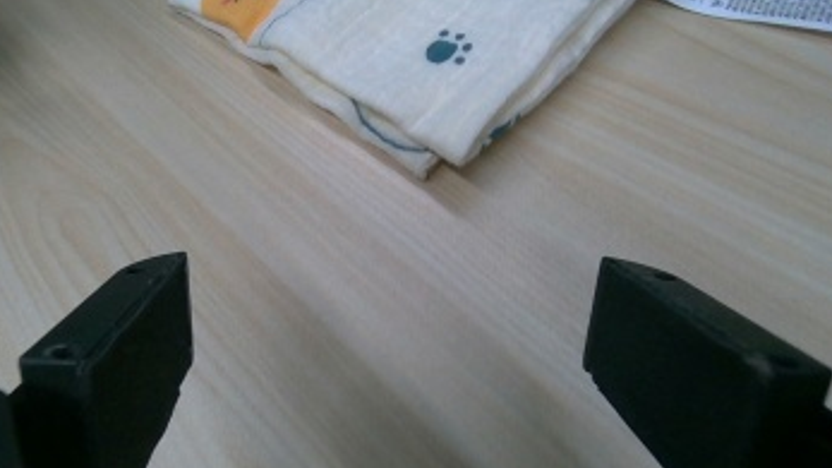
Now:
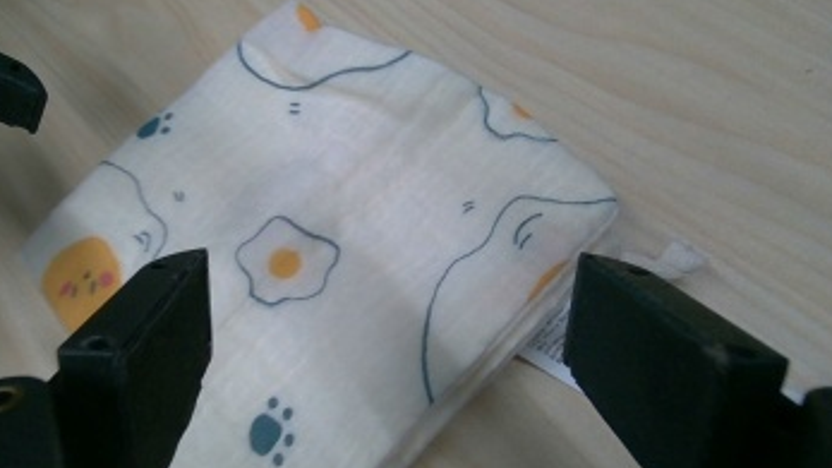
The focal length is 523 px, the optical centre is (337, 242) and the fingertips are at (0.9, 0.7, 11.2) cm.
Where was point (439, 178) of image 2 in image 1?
out of view
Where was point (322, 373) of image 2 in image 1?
[488, 4]
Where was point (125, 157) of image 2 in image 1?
out of view
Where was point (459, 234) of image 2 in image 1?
out of view
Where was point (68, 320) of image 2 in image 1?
[234, 17]
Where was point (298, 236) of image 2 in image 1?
out of view
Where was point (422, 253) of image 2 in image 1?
out of view
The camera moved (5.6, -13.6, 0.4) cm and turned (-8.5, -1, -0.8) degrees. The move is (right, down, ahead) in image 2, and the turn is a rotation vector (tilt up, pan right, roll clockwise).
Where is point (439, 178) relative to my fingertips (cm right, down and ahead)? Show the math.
Match in image 1: out of view, so can't triangulate
Estimated depth ≈ 16.1 cm
Right of the camera = (x − centre x) × depth ÷ focal length = (439 − 337) × 16.1 ÷ 523 = 3.1 cm
Down from the camera = (y − centre y) × depth ÷ focal length = (178 − 242) × 16.1 ÷ 523 = -2.0 cm
From the fingertips = (right, down, depth) − fingertips = (3.1, -2.0, 16.1) − (0.9, 0.7, 11.2) = (2.2, -2.7, 4.9) cm
Would closing now pinch that exact spot? no
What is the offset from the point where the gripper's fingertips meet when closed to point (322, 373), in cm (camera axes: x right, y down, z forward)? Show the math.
Match in image 1: (488, 4)
Lens distortion: small
Corrected for the turn = (488, 4) rotated by (8.5, 1, 0.8) degrees = (515, -96)
Disparity in y = -96 − 373 = -469 px
Pixels from centre = -96 − 242 = -338 px
Depth = (focal length × move down − pixels from centre × move ahead) ÷ disparity = (523 × (-13.6) − (-338) × 0.4) ÷ (-469) = (-7112.8 − (-135.2)) ÷ (-469) = -6977.6 ÷ (-469) = 14.9 cm
Right of the camera = (x − centre x) × depth ÷ focal length = (322 − 337) × 14.9 ÷ 523 = -0.4 cm
Down from the camera = (y − centre y) × depth ÷ focal length = (373 − 242) × 14.9 ÷ 523 = 3.7 cm
From the fingertips = (right, down, depth) − fingertips = (-0.4, 3.7, 14.9) − (0.9, 0.7, 11.2) = (-1.3, 3.0, 3.7) cm
Would closing now pinch that exact spot? no
